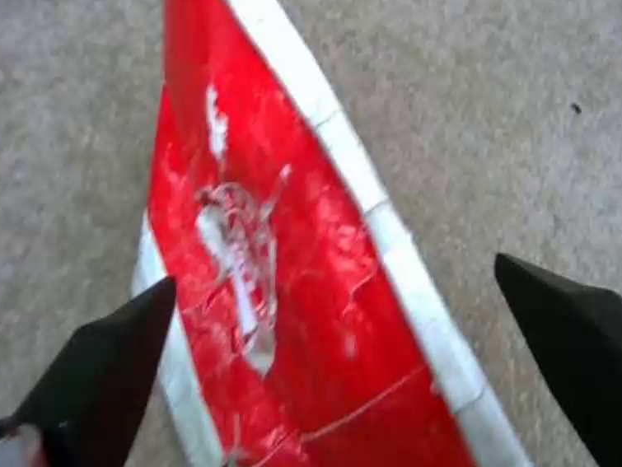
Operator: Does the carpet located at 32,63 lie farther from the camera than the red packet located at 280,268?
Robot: yes
